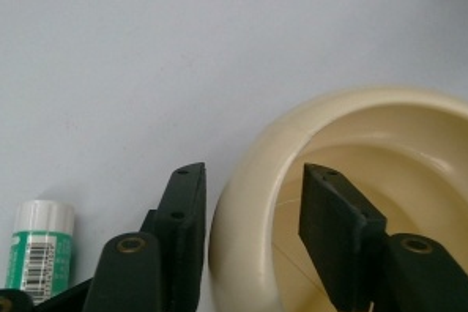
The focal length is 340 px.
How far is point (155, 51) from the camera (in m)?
0.210
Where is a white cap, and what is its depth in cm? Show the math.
Pixel: (43, 216)
Opposite edges: (43, 231), (45, 201)
Size in the image = sqrt((45 - 43)**2 + (231 - 201)**2) = 30 px
Actual size ~ 1.4 cm
Depth = focal length * actual size / size in the image = 340 * 1.4 / 30 = 15.9 cm
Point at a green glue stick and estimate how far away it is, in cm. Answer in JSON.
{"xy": [41, 252], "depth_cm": 14.7}
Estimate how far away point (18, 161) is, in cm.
18.3
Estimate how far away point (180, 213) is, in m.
0.082
